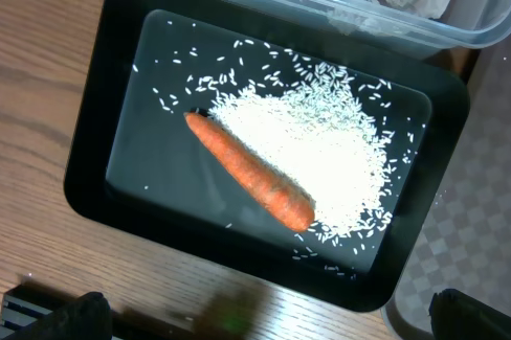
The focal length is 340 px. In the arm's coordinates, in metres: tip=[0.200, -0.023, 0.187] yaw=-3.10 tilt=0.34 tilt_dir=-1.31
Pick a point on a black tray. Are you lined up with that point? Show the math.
Black tray: at (138, 186)
Spot straight below the gripper: (283, 204)
Offset right in the picture ≈ -0.131 m
Offset up in the picture ≈ 0.008 m
Picture right, in the arm's axes = (cos(yaw), sin(yaw)) = (cos(-3.10), sin(-3.10)) = (-0.999, -0.042)
Picture up, in the arm's axes = (-sin(yaw), cos(yaw)) = (0.042, -0.999)
Move = offset right * picture right + offset up * picture up = -0.131 * (-0.999, -0.042) + 0.008 * (0.042, -0.999) = (0.131, -0.002) m
Target = tip + move = (0.200, -0.023) + (0.131, -0.002) = (0.331, -0.025) m
Length of the move = sqrt(0.131^2 + (-0.002)^2) = 0.131 m
Lined up (within 0.02 m)? 0.131 >= 0.02, so no
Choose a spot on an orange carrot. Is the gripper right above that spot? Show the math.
Orange carrot: at (279, 197)
Spot straight below the gripper: (283, 204)
Offset right in the picture ≈ -0.004 m
Offset up in the picture ≈ 0.005 m
Picture right, in the arm's axes = (cos(yaw), sin(yaw)) = (cos(-3.10), sin(-3.10)) = (-0.999, -0.042)
Picture up, in the arm's axes = (-sin(yaw), cos(yaw)) = (0.042, -0.999)
Move = offset right * picture right + offset up * picture up = -0.004 * (-0.999, -0.042) + 0.005 * (0.042, -0.999) = (0.004, -0.005) m
Target = tip + move = (0.200, -0.023) + (0.004, -0.005) = (0.204, -0.028) m
Length of the move = sqrt(0.004^2 + (-0.005)^2) = 0.006 m
Lined up (within 0.02 m)? 0.006 < 0.02, so yes
